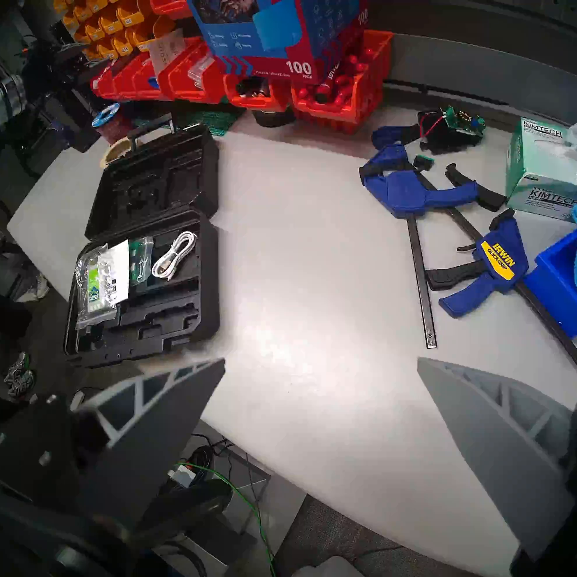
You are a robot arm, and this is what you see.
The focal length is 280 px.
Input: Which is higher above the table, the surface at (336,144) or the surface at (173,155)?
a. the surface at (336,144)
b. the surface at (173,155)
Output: b
